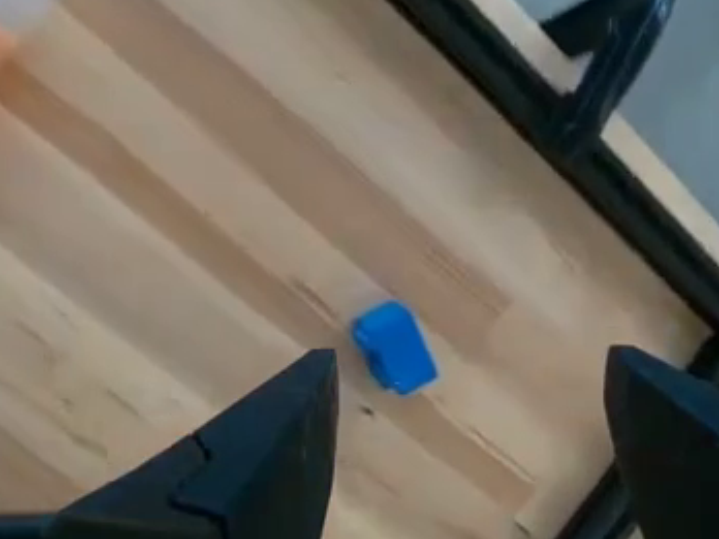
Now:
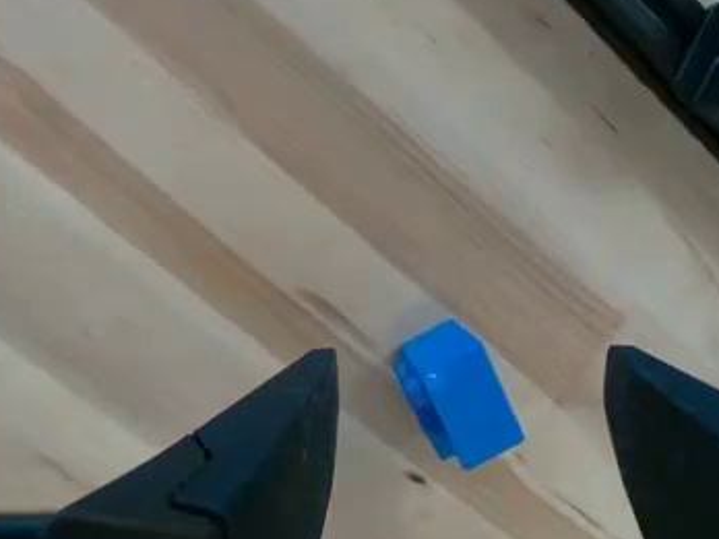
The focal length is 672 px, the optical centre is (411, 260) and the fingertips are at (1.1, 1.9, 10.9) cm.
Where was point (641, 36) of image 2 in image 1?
[517, 109]
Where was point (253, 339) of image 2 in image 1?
[257, 313]
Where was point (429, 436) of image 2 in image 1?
[376, 378]
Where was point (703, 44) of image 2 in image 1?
[557, 118]
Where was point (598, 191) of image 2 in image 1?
[491, 209]
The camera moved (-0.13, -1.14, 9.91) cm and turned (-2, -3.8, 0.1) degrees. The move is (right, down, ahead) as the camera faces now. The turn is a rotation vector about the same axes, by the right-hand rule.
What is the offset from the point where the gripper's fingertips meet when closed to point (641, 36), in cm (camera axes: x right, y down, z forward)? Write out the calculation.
In image 1: (517, 109)
Lens distortion: small
Corrected for the turn = (517, 109) rotated by (2, 3.8, -0.1) degrees = (564, 82)
Disparity in x = 564 − 641 = -77 px
Pixels from centre = 564 − 411 = 153 px
Depth = (focal length × move right − pixels from centre × move ahead) ÷ disparity = (672 × (-0.13) − 153 × 9.91) ÷ (-77) = (-87.36 − 1516.23) ÷ (-77) = -1603.59 ÷ (-77) = 20.8 cm
Right of the camera = (x − centre x) × depth ÷ focal length = (641 − 411) × 20.8 ÷ 672 = 7.1 cm
Down from the camera = (y − centre y) × depth ÷ focal length = (36 − 260) × 20.8 ÷ 672 = -6.9 cm
Offset = (right, down, depth) − fingertips = (7.1, -6.9, 20.8) − (1.1, 1.9, 10.9) = (6.0, -8.8, 9.9) cm
If I closed now, would that point be between the fingertips? no
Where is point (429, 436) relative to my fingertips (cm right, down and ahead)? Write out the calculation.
In image 1: (376, 378)
Lens distortion: small
Corrected for the turn = (376, 378) rotated by (2, 3.8, -0.1) degrees = (421, 354)
Disparity in y = 354 − 436 = -82 px
Pixels from centre = 354 − 260 = 94 px
Depth = (focal length × move down − pixels from centre × move ahead) ÷ disparity = (672 × (-1.14) − 94 × 9.91) ÷ (-82) = (-766.08 − 931.54) ÷ (-82) = -1697.62 ÷ (-82) = 20.7 cm
Right of the camera = (x − centre x) × depth ÷ focal length = (429 − 411) × 20.7 ÷ 672 = 0.6 cm
Down from the camera = (y − centre y) × depth ÷ focal length = (436 − 260) × 20.7 ÷ 672 = 5.4 cm
Offset = (right, down, depth) − fingertips = (0.6, 5.4, 20.7) − (1.1, 1.9, 10.9) = (-0.5, 3.5, 9.8) cm
If I closed now, would that point be between the fingertips? no
